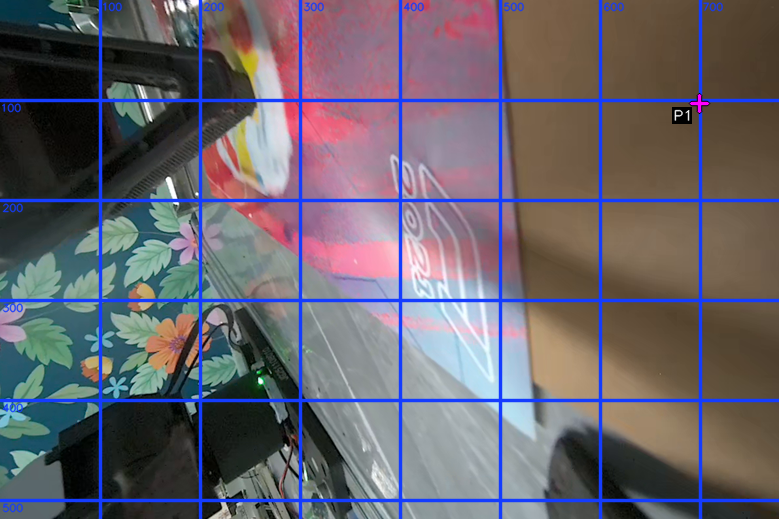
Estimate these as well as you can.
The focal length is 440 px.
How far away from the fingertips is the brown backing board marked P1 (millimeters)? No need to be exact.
roughly 85 millimetres
